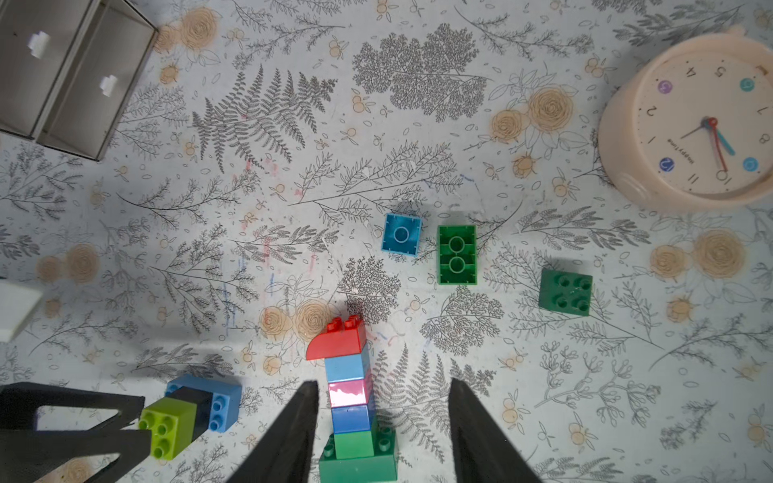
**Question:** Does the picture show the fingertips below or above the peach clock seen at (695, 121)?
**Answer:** The fingertips appear below the peach clock seen at (695, 121) in the picture.

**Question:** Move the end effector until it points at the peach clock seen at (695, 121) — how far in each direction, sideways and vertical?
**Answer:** Slide 24.3 centimeters to the right and 7.2 centimeters up.

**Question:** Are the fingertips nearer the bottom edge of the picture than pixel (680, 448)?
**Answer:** No.

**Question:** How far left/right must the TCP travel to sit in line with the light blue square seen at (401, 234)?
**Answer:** From here, 1.5 centimeters to the right.

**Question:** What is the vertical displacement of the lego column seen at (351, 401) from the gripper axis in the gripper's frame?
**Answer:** Move 12.2 centimeters down.

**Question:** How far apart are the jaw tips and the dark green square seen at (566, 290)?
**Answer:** Roughly 20.0 centimeters.

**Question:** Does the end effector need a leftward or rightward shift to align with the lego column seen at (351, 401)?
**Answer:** The answer is left.

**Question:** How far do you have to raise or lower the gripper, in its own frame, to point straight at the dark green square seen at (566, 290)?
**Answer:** In the gripper frame, the vertical correction needed to align with the dark green square seen at (566, 290) is 4.6 centimeters down.

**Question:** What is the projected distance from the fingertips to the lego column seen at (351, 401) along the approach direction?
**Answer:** Approximately 8.2 centimeters.

